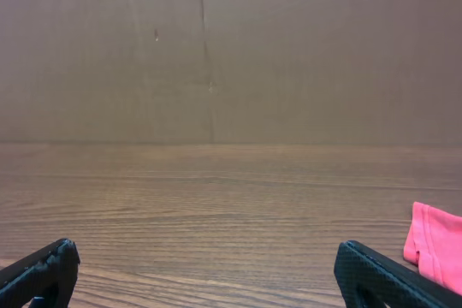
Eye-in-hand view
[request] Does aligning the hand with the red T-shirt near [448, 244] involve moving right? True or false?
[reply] True
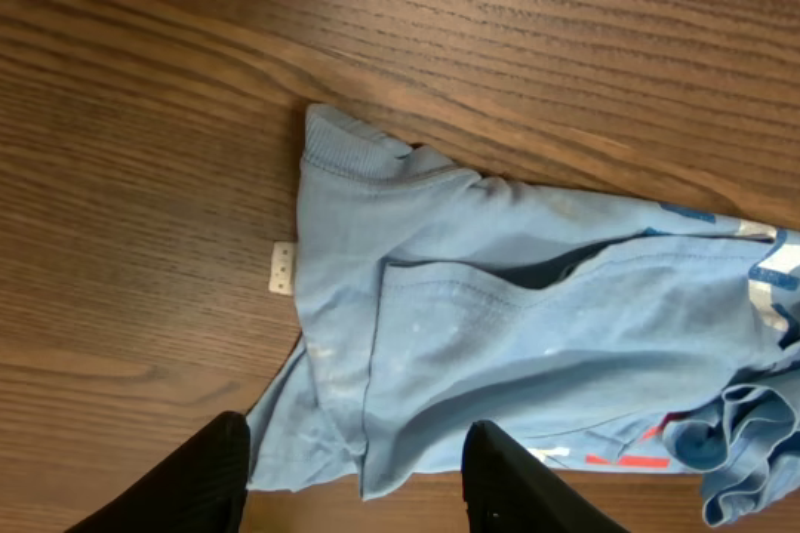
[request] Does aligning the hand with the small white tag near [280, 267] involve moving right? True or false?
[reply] False
